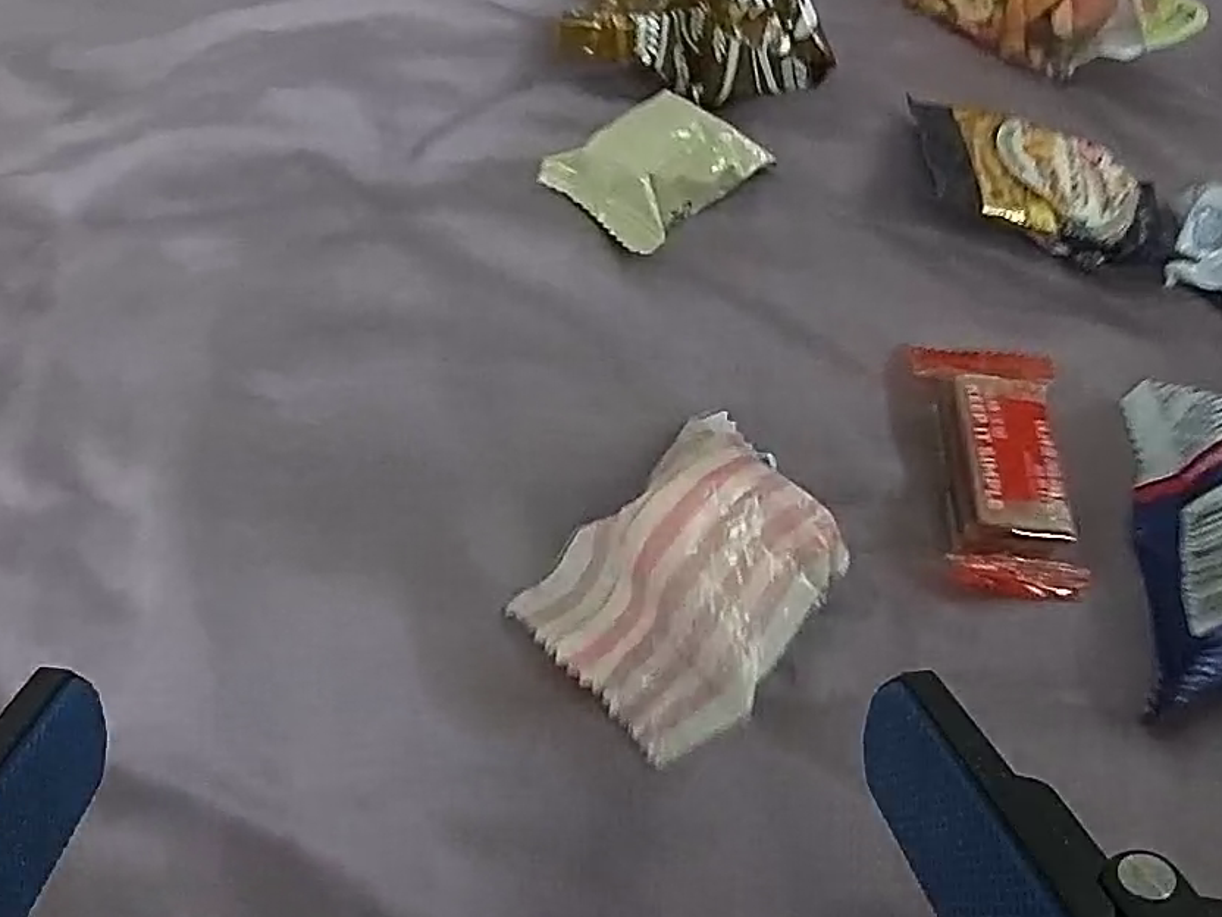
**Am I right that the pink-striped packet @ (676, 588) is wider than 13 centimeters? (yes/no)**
no

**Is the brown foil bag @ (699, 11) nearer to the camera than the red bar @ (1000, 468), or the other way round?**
red bar

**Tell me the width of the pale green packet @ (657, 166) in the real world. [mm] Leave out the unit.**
30

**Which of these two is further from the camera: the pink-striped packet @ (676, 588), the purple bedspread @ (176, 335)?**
purple bedspread

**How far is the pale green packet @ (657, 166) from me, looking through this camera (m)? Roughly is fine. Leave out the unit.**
0.21

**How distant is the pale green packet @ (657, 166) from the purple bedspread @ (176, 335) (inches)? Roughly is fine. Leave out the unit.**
5

